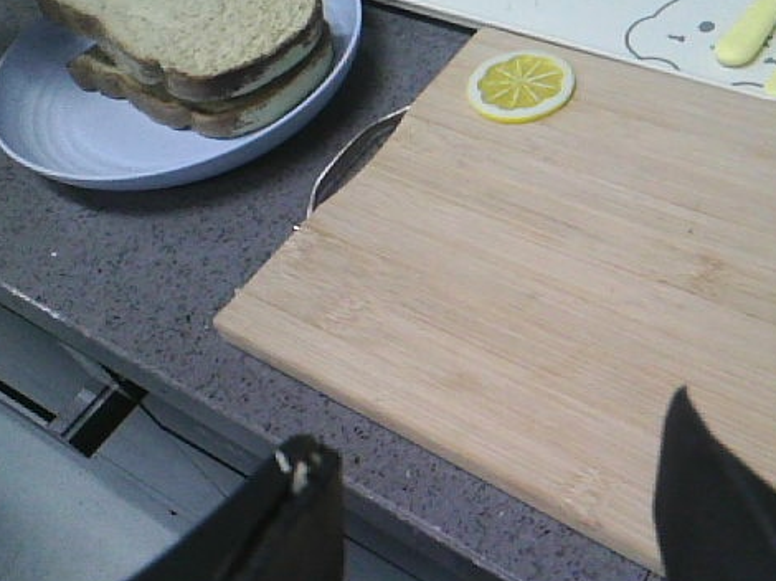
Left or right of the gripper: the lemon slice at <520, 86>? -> Right, as far as I can tell.
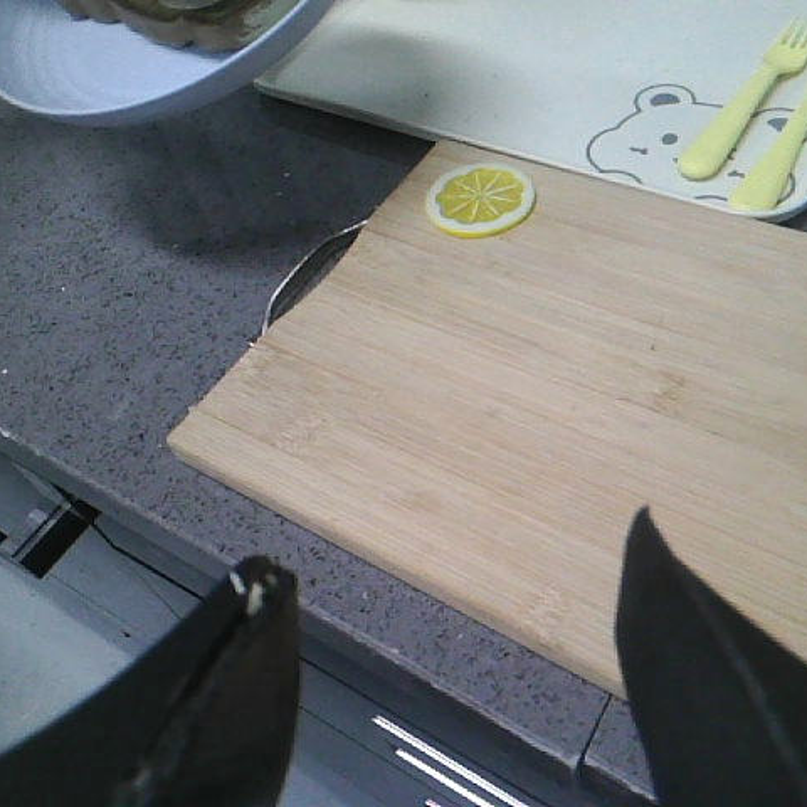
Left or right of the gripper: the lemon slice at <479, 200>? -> Right, as far as I can tell.
